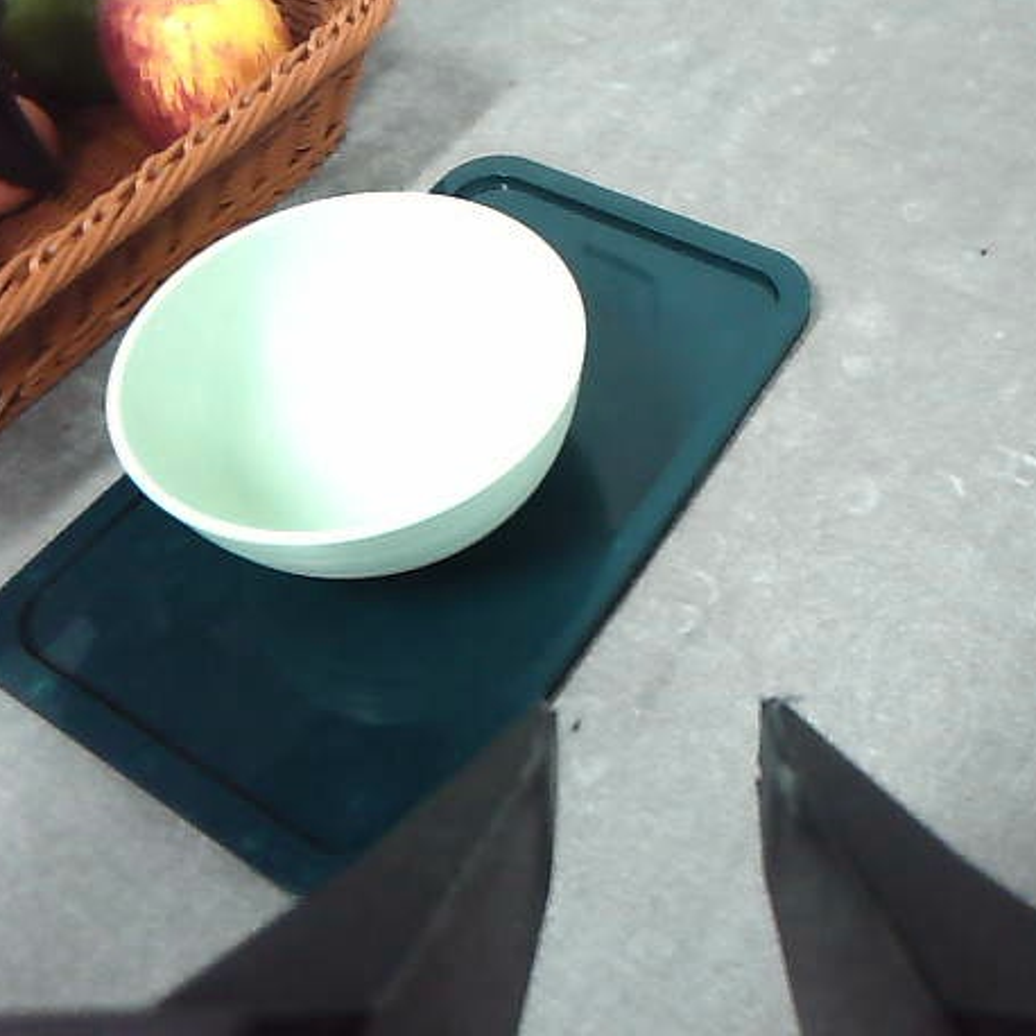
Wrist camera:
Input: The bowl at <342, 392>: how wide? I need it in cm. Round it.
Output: roughly 13 centimetres
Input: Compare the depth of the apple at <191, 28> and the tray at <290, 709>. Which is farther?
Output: the apple
